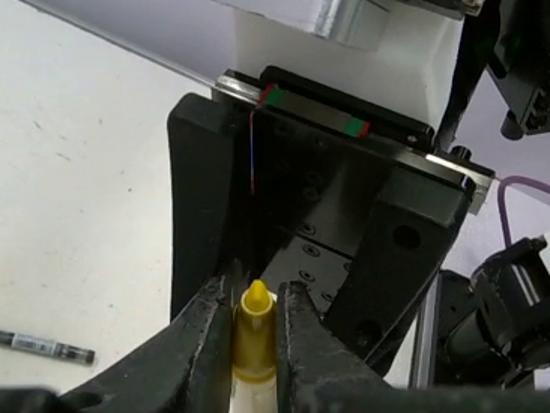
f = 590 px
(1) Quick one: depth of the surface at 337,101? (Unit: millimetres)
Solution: 156 millimetres
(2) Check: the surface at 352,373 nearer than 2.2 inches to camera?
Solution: No
